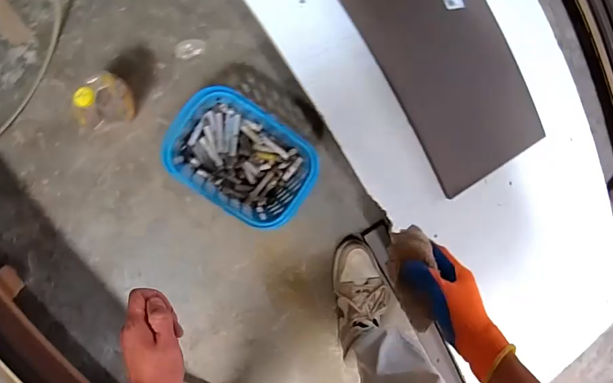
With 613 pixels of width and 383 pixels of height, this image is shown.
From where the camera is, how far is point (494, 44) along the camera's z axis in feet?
2.479

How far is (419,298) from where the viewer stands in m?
0.493

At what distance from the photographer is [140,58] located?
0.757 m

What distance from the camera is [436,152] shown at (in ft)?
2.507

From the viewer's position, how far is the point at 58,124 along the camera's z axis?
0.715 meters

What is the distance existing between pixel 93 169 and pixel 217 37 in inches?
13.86

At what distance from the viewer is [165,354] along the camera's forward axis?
0.384 metres

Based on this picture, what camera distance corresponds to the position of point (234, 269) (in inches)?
32.72

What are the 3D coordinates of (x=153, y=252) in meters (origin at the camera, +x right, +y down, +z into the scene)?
(-0.311, 0.115, 0.798)

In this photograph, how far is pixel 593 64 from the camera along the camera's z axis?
0.887m

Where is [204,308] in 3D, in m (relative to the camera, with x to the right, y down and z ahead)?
(-0.216, 0.241, 0.834)

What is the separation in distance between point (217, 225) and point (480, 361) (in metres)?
0.556

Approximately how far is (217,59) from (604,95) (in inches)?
38.22

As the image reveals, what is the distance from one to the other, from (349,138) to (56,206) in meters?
0.593

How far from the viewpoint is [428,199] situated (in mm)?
776

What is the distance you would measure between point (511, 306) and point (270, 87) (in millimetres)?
718

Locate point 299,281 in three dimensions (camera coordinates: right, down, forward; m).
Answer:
(-0.015, 0.192, 0.873)
